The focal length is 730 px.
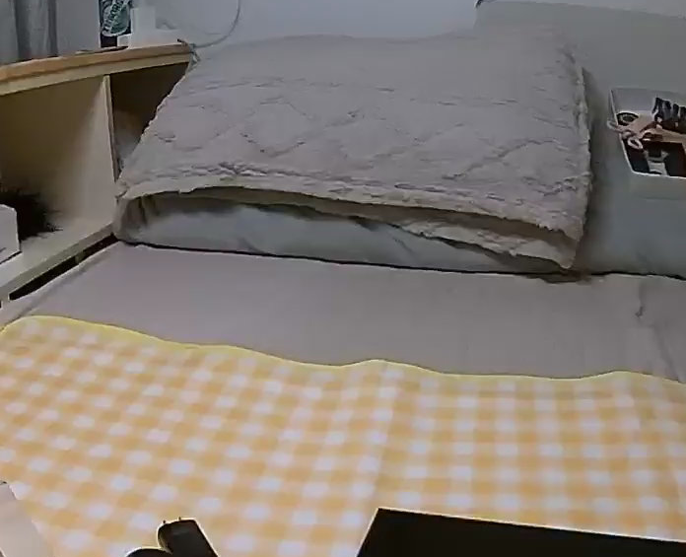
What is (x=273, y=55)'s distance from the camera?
118.9 centimetres

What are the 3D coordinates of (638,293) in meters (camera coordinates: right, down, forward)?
(0.419, 0.013, 0.988)

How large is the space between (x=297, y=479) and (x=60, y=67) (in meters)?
0.742

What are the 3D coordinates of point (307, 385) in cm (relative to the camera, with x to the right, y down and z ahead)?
(-3.7, 10.9, 74.5)

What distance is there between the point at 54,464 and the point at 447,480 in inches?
13.27

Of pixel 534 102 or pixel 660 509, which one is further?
pixel 534 102

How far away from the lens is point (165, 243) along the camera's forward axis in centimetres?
114.6

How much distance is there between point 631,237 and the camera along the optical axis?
104.0 centimetres

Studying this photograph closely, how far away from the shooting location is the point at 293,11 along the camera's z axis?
54.86 inches

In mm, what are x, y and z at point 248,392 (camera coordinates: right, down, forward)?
(-95, 114, 729)

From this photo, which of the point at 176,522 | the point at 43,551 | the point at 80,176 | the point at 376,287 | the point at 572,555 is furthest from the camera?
the point at 80,176

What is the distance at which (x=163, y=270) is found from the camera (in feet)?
3.456

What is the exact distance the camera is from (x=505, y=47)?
114.4 cm

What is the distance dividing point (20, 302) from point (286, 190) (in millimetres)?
412

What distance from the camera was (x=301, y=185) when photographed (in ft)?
3.514

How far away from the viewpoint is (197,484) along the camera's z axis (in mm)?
581

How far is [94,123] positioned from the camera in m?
1.164

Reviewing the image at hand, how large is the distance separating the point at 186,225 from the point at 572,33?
78.0 cm

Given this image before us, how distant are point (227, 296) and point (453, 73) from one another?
19.04 inches

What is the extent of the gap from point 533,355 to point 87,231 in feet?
2.415

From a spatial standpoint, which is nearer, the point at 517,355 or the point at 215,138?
the point at 517,355

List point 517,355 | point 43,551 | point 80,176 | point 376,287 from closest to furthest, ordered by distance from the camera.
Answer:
point 43,551, point 517,355, point 376,287, point 80,176

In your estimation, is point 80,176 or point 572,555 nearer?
point 572,555
